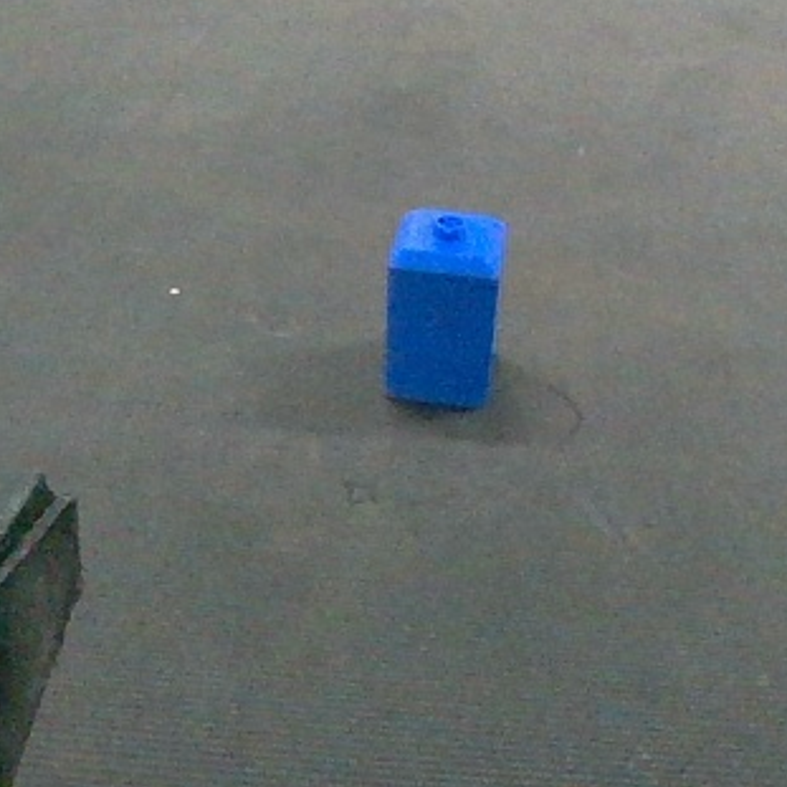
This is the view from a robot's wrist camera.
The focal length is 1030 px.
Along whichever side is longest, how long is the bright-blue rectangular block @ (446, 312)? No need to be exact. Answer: 8 cm
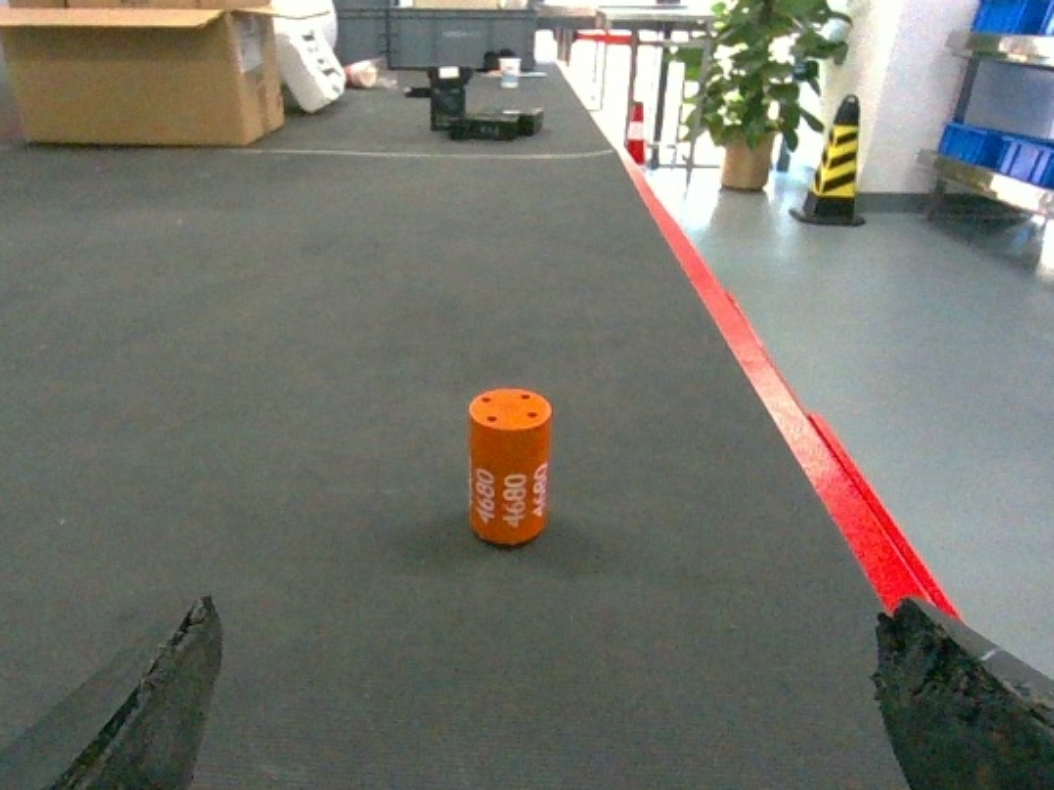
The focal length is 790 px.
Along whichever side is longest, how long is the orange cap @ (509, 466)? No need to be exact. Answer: 9 cm
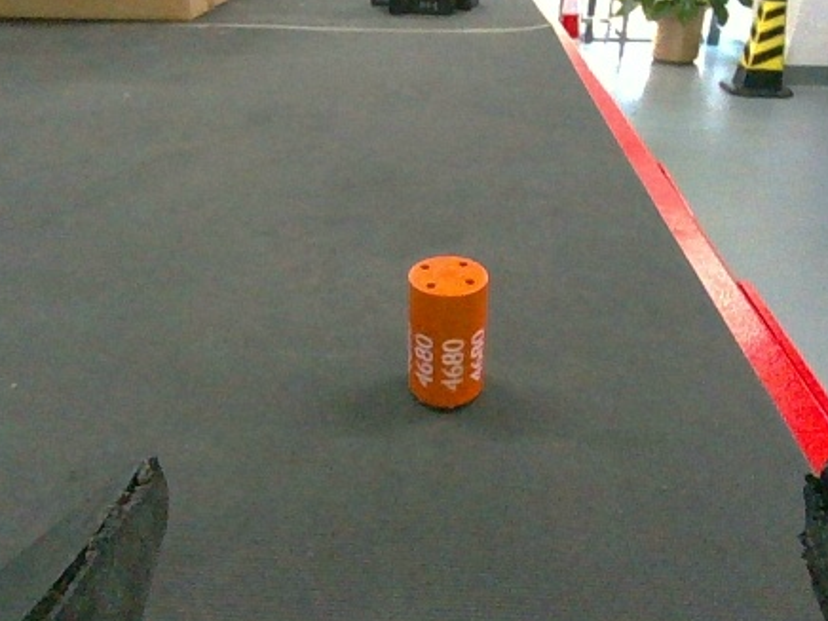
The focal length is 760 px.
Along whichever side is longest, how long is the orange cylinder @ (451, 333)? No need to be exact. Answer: 9 cm
